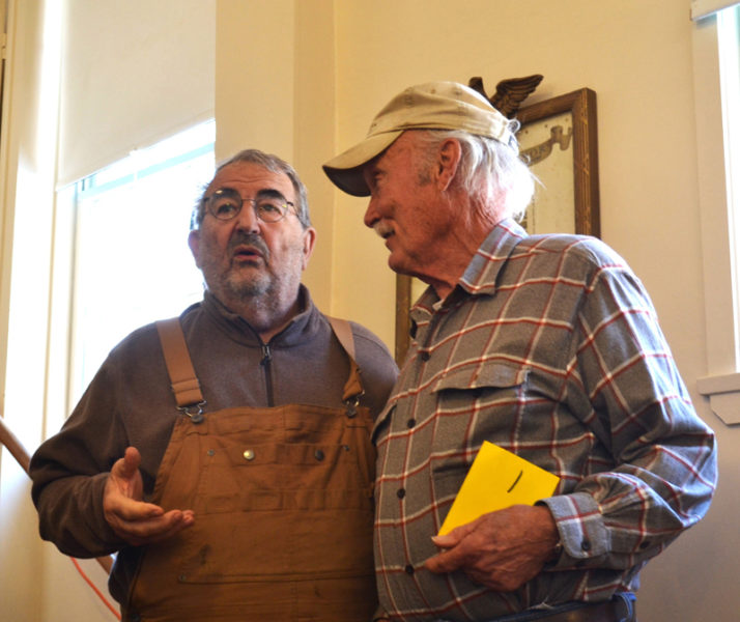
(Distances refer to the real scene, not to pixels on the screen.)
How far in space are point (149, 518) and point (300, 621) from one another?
338 mm

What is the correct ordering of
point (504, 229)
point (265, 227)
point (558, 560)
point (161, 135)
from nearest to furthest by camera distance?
point (558, 560) → point (504, 229) → point (265, 227) → point (161, 135)

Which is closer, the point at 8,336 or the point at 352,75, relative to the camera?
the point at 352,75

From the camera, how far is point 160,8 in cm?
427

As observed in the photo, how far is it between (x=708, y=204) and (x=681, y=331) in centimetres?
29

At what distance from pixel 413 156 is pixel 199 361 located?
2.06ft

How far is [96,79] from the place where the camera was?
461 centimetres

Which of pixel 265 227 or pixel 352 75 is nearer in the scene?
pixel 265 227

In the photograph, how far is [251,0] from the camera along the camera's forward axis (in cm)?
337

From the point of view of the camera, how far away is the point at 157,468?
6.42 ft

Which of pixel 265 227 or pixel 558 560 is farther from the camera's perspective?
pixel 265 227

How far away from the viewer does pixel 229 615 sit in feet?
5.94

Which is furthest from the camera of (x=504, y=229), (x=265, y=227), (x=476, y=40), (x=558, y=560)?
(x=476, y=40)

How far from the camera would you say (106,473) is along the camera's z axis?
6.32 feet

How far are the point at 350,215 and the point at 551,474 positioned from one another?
1.82 metres

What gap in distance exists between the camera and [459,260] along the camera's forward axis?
1.85 metres

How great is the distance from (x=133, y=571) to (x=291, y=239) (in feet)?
2.67

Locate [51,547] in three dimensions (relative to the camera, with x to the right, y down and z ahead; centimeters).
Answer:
(-140, 104, 431)

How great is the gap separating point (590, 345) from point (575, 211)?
973 mm

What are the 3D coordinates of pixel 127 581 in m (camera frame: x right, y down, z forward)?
(-0.48, 0.53, 1.93)

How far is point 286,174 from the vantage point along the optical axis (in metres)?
2.34

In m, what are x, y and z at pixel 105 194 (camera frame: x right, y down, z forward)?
(-1.23, -0.54, 4.57)

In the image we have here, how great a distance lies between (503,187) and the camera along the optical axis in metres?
1.90
